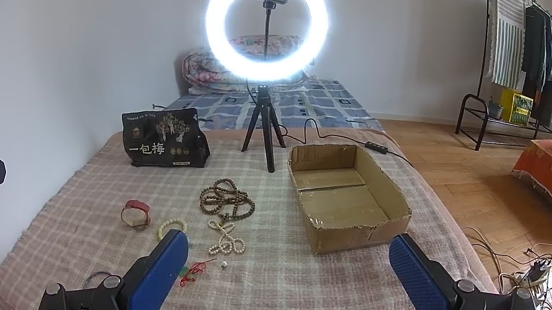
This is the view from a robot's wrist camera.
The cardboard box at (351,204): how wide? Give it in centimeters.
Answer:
18.0 cm
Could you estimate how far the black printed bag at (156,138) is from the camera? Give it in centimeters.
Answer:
56.0 cm
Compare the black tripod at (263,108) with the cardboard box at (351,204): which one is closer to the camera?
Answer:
the cardboard box
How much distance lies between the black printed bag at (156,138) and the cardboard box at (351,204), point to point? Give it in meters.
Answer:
0.492 m
